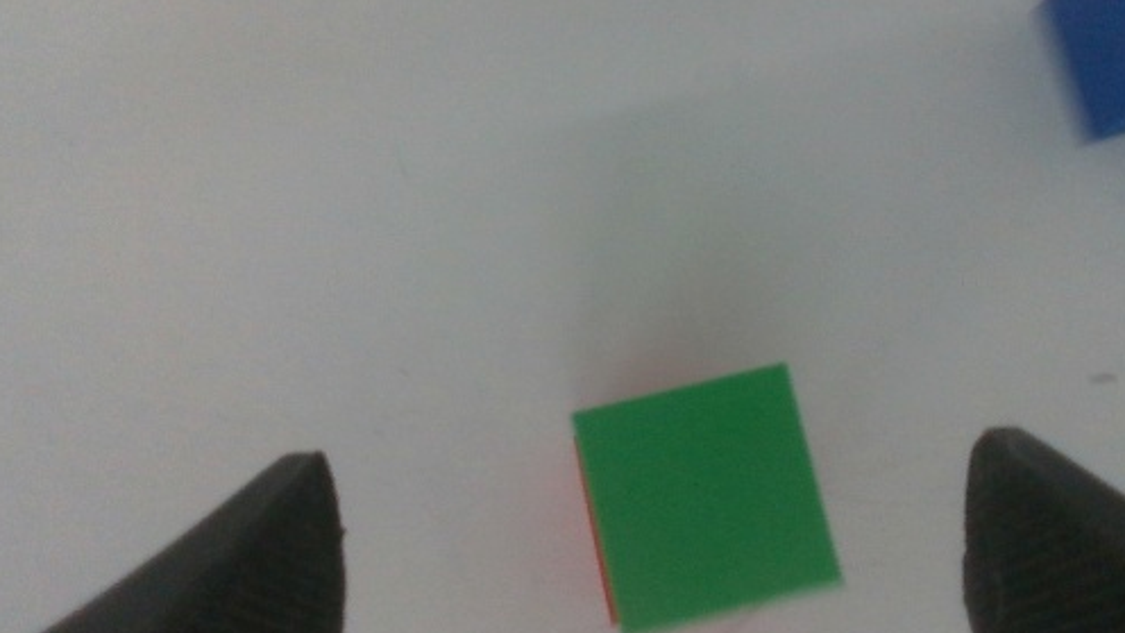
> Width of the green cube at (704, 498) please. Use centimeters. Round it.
5 cm
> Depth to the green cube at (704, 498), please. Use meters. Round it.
0.21 m
